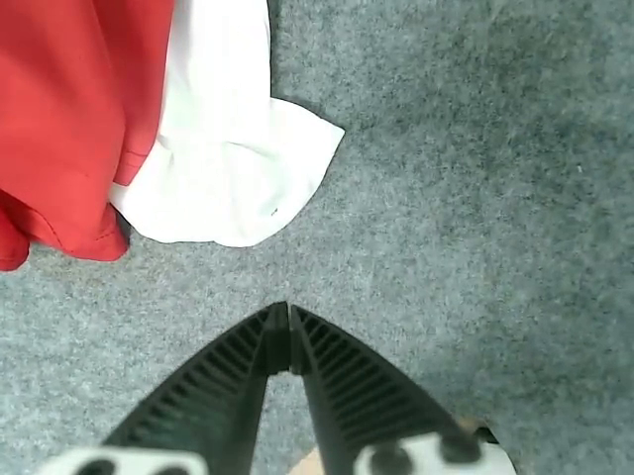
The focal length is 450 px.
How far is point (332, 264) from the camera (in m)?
0.228
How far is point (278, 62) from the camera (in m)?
0.208
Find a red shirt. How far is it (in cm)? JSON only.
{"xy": [69, 119], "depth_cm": 15.4}
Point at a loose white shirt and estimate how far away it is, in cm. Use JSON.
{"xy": [233, 168], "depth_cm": 20.2}
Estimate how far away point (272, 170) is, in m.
0.207
